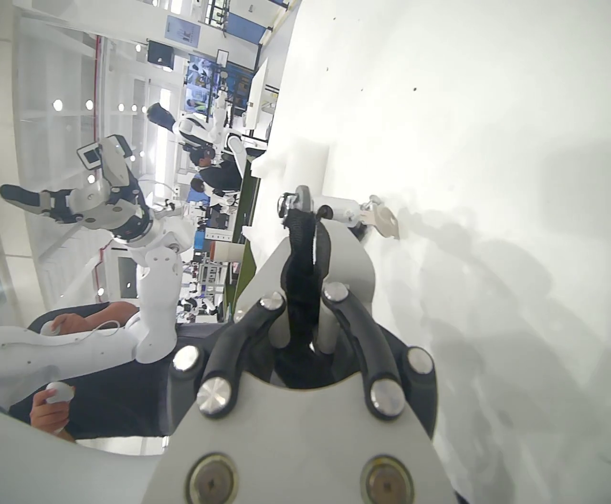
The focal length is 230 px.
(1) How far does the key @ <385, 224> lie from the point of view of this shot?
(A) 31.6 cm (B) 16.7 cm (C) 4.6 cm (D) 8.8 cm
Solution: (B)
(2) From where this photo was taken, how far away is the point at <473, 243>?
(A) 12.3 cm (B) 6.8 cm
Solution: (A)
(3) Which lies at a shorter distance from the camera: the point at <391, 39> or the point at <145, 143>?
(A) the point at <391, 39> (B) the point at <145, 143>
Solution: (A)
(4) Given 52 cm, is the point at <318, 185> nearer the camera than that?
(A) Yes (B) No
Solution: (A)
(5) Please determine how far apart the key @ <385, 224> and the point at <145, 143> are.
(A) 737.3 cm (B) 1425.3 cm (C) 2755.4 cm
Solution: (A)
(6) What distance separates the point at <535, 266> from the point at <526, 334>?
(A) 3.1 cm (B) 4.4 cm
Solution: (A)
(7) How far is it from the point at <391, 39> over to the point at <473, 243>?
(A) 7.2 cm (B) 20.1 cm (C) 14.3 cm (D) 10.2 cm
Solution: (B)
